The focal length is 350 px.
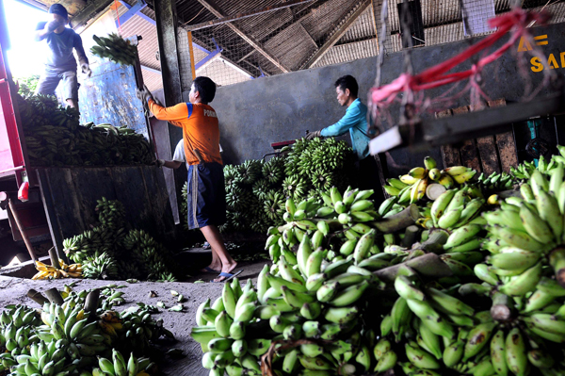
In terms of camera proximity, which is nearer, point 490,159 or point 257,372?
point 257,372

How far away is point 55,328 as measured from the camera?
5.32ft

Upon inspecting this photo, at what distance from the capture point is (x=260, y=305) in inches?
46.1

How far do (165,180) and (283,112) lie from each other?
255 centimetres

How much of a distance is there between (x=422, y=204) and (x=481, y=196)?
0.27m

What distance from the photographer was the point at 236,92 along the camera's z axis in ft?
22.9

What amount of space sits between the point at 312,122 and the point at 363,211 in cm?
513

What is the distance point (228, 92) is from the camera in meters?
7.05

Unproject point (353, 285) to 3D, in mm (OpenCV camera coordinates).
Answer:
(212, 289, 1054)

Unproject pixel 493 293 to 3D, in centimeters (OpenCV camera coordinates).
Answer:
(60, 30, 101)

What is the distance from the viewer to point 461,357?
99 centimetres

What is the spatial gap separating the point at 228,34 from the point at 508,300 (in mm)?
9344

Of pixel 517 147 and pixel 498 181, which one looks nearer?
pixel 498 181

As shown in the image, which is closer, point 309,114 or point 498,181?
point 498,181

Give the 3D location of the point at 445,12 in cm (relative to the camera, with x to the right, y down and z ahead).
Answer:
(488, -523, 1056)

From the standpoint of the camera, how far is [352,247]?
148cm

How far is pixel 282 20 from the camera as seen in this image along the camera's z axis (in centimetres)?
946

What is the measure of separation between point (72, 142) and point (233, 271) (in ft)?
8.81

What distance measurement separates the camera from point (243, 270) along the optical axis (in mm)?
4879

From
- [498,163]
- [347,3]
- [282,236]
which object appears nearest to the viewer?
[282,236]

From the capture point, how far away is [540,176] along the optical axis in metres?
1.21

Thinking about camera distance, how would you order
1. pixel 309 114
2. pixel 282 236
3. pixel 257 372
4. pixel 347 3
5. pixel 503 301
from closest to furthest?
1. pixel 503 301
2. pixel 257 372
3. pixel 282 236
4. pixel 309 114
5. pixel 347 3

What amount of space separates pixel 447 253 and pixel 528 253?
1.14 ft
